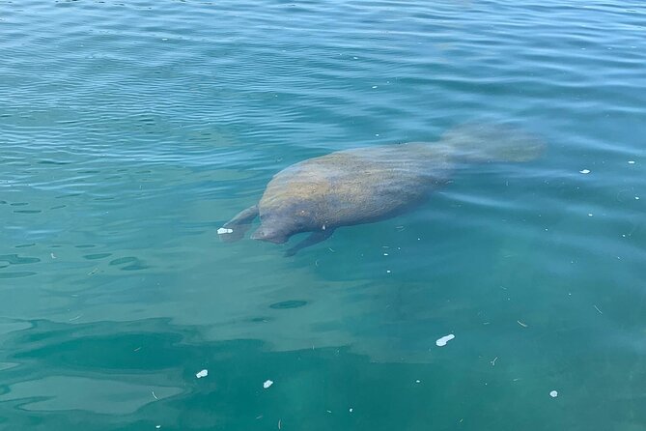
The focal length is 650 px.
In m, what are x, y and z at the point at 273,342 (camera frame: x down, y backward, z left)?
(1.25, -6.39, 0.48)

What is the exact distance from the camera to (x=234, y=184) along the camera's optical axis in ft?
30.7

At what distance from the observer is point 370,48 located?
1524cm

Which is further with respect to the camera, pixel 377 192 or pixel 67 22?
pixel 67 22

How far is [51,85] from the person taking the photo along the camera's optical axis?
477 inches

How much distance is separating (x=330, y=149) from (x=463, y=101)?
333 centimetres

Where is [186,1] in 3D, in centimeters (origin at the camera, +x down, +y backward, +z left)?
(-657, -2000, 418)

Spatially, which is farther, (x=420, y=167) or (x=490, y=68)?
(x=490, y=68)

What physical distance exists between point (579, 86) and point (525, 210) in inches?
213

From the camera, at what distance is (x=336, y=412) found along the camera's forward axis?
5.63 m

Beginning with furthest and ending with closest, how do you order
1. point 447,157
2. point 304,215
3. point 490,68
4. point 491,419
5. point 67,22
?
point 67,22 > point 490,68 > point 447,157 > point 304,215 > point 491,419

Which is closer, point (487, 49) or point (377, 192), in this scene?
point (377, 192)

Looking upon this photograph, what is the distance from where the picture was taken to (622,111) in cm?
1162

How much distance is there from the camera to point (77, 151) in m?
9.94

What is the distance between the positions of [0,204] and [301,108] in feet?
17.7

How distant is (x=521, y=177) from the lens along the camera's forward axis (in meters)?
9.47

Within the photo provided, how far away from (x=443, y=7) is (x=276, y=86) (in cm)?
925

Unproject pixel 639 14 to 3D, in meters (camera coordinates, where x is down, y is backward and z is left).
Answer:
(-5.75, -18.61, -9.05)

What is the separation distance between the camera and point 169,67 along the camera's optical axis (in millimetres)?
13570

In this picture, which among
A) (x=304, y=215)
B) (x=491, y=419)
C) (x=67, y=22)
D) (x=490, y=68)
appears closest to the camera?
(x=491, y=419)

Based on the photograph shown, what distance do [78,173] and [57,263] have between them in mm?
2273

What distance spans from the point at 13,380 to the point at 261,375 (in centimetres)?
222

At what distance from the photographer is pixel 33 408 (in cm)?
557
